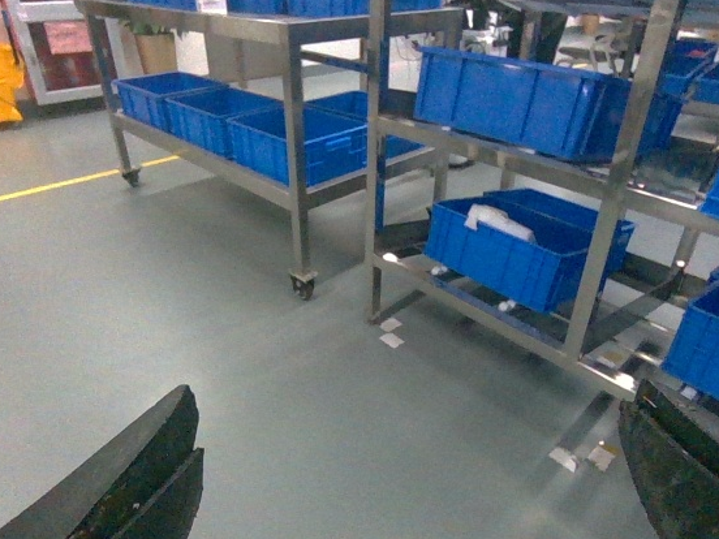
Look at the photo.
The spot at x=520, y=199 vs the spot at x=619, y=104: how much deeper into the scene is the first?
0.57m
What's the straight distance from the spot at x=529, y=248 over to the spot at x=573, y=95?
0.39m
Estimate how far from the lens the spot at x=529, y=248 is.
1.29m
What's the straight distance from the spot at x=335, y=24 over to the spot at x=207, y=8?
0.57m
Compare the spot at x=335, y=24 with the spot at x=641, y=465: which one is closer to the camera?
the spot at x=641, y=465
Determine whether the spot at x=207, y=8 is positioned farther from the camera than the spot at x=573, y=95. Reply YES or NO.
YES
